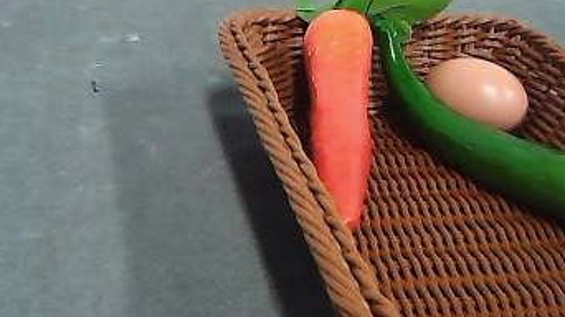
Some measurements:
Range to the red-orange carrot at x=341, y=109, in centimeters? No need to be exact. Around 37 cm.
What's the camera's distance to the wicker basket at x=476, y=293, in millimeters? Around 322 mm.
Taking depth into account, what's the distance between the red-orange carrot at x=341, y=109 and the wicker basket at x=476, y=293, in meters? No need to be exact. Around 0.11 m.
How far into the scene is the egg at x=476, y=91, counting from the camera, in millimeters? Around 415 mm.
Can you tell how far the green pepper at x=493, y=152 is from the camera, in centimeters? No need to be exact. Around 38 cm.
